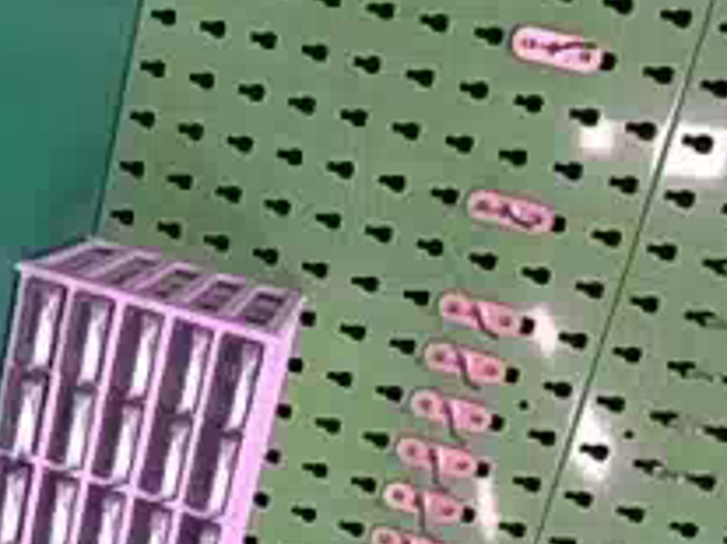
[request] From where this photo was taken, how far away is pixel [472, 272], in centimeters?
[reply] Approx. 72.4 centimeters.
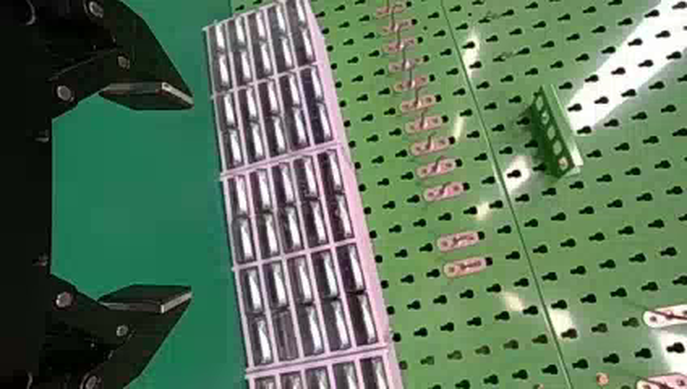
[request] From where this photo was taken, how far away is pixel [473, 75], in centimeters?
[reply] Approx. 73.3 centimeters.
